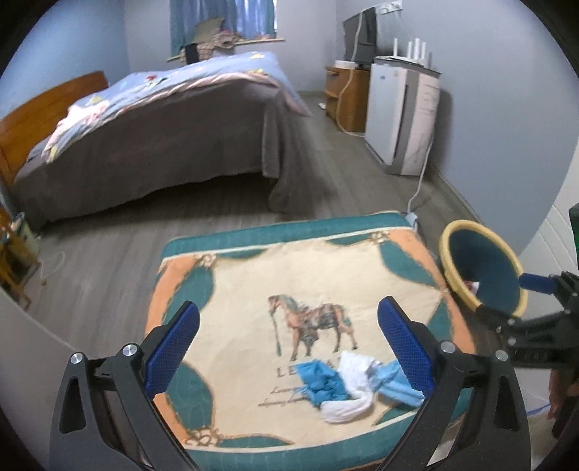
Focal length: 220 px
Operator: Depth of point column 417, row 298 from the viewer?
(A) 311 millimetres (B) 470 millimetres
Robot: A
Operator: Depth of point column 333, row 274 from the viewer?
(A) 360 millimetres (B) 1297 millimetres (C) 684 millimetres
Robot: A
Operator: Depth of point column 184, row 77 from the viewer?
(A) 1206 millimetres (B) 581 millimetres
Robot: B
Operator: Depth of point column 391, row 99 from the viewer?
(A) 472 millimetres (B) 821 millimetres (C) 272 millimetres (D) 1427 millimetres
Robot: B
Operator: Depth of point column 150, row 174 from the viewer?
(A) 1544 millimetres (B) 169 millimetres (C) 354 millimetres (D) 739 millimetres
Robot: D
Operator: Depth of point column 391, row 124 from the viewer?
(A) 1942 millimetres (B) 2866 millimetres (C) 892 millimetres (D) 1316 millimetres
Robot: C
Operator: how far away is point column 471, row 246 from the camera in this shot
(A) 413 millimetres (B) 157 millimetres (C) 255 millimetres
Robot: A
